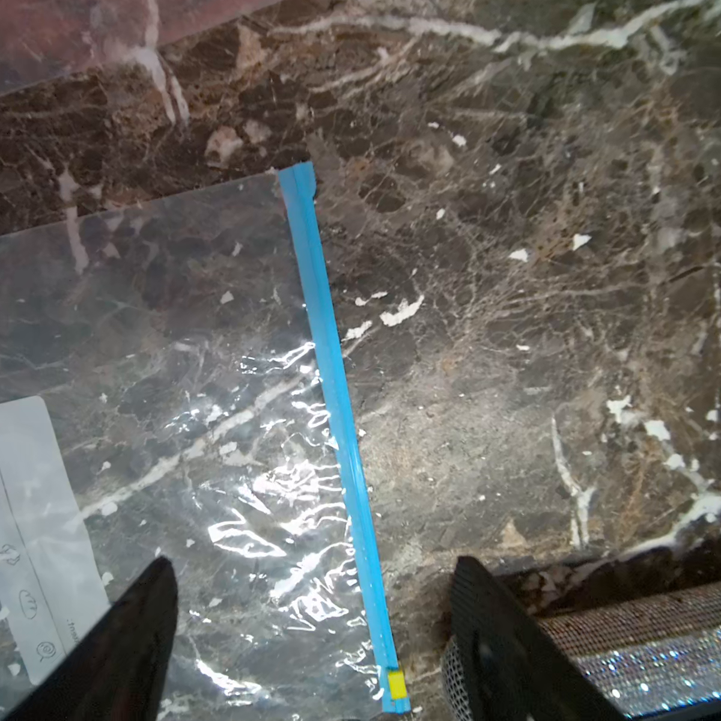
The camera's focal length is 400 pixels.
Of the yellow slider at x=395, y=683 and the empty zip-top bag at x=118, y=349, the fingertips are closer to the empty zip-top bag.
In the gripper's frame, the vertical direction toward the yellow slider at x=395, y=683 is down.
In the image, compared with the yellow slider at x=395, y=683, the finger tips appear higher.
